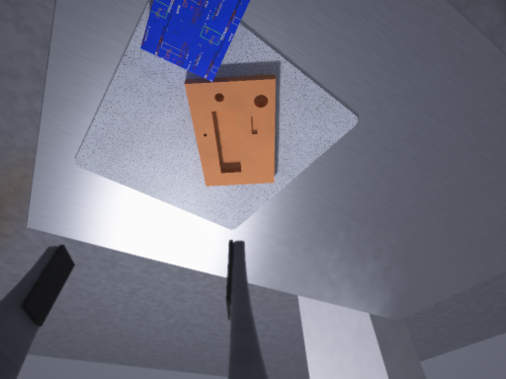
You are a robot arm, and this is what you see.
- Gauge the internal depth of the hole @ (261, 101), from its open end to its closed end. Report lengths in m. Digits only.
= 0.012
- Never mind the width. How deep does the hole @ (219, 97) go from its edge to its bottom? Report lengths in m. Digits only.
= 0.010
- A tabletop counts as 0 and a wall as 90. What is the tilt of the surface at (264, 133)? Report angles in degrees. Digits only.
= 0
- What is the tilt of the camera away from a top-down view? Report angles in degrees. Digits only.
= 46
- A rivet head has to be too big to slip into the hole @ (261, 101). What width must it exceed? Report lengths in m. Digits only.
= 0.020
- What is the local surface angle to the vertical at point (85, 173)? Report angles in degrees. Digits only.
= 86
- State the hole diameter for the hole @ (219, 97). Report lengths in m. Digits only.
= 0.014
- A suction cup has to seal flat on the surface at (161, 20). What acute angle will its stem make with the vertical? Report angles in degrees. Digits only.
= 0
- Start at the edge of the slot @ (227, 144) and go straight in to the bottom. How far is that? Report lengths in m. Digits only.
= 0.011
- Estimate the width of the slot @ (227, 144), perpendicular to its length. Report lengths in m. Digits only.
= 0.036
